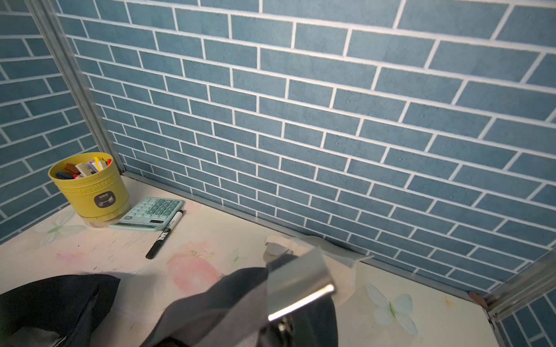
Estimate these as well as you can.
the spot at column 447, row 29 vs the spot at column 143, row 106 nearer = the spot at column 447, row 29
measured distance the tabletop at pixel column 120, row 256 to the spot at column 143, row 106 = 37.5 cm
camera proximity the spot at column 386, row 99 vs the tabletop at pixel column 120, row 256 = the spot at column 386, row 99
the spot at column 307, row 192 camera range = 51.3 cm
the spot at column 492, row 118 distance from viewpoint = 31.0 cm
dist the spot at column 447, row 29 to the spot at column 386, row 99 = 11.1 cm
